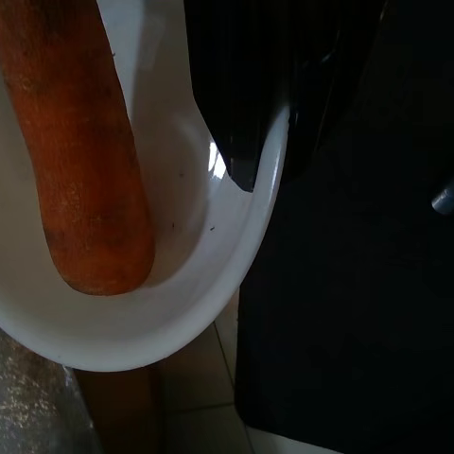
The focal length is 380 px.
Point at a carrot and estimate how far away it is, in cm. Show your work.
Location: (80, 162)
Edge pixels: (29, 153), (130, 126)
Span in the image = sqrt((130 - 29)^2 + (153 - 126)^2) = 105 px
True span ≈ 2.9 cm
Distance from the camera = focal length * true span / span in the image = 380 * 2.9 / 105 = 10.5 cm
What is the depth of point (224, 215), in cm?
11.6
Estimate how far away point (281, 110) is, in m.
0.069
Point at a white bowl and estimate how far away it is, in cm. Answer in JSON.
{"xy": [116, 332], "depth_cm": 11.0}
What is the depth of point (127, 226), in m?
0.109
